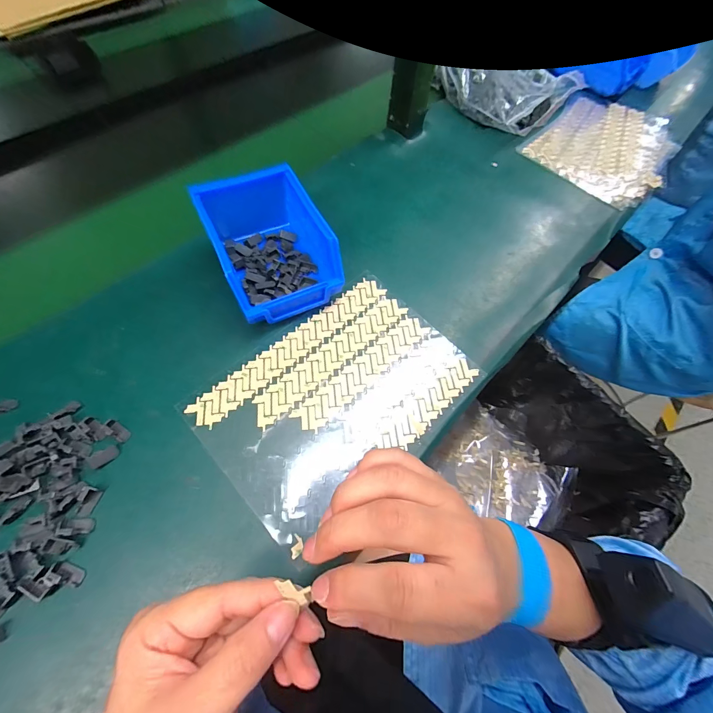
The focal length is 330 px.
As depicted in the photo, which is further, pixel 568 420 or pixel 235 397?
pixel 568 420

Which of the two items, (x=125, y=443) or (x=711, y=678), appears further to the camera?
(x=125, y=443)

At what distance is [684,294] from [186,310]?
0.80 meters

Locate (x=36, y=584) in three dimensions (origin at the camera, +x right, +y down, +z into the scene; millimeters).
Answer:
(-229, 164, 239)

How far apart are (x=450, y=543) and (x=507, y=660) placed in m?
0.25

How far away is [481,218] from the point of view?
445mm

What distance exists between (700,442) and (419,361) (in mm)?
1316

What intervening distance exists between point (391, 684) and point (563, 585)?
192 millimetres

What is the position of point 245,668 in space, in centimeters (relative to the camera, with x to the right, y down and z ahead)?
(-4.5, 12.7, 13.5)

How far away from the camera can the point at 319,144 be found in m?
0.49

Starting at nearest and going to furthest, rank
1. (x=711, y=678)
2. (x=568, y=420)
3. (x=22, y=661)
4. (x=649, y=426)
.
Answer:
(x=711, y=678)
(x=22, y=661)
(x=568, y=420)
(x=649, y=426)

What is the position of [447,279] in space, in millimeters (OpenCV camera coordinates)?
(108, -92, 397)

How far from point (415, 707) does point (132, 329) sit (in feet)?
1.37

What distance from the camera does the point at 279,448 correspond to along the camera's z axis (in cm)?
29.8

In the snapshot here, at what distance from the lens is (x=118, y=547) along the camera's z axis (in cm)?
25.9

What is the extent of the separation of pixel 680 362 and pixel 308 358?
0.71 metres

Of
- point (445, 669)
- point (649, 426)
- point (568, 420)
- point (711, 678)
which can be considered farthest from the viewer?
point (649, 426)

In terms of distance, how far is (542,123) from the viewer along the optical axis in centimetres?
57.1

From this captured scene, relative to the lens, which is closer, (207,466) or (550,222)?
(207,466)

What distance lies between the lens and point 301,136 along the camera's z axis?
500 millimetres

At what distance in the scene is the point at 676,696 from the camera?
0.19m

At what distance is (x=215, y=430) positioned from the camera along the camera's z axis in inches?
11.89

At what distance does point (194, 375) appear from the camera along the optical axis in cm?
32.1
